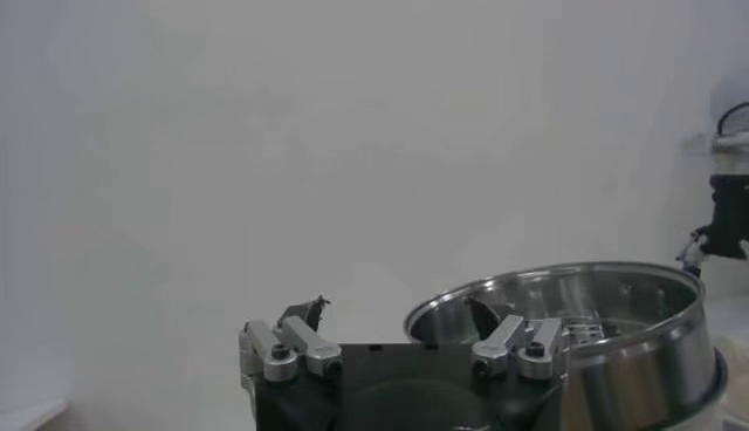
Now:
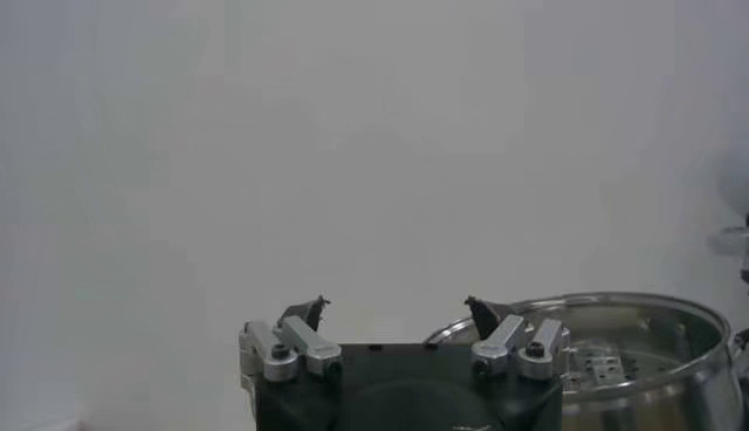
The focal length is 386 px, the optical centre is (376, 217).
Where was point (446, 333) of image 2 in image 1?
[433, 304]
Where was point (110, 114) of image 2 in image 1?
[88, 89]
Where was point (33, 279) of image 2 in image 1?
[15, 260]
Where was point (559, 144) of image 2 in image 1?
[546, 119]
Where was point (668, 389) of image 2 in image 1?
[644, 345]
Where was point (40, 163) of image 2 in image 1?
[16, 140]
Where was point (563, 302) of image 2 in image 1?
[549, 273]
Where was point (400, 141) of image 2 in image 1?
[387, 116]
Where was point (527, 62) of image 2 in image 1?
[514, 36]
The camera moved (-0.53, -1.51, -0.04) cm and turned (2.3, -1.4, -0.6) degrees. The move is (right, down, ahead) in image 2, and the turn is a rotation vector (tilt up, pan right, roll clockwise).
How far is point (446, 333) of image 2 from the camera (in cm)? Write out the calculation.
Same point in image 1: (433, 304)
Lens distortion: small
Corrected for the turn = (433, 304) rotated by (-2.3, 1.4, 0.6) degrees = (442, 321)
Shift in y = 321 - 333 = -12 px
Pixels from centre = 321 - 217 = 104 px
Depth = (focal length * move down - pixels from centre * move ahead) / shift = (386 * (-1.51) - 104 * (-0.04)) / (-12) = (-582.86 - (-4.16)) / (-12) = -578.7 / (-12) = 48.2 cm
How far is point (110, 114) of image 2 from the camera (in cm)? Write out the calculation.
Same point in image 1: (88, 89)
Lens distortion: small
Corrected for the turn = (88, 89) rotated by (-2.3, 1.4, 0.6) degrees = (107, 105)
Shift in y = 105 - 114 = -9 px, too small to triangulate
Depth: about 66.7 cm
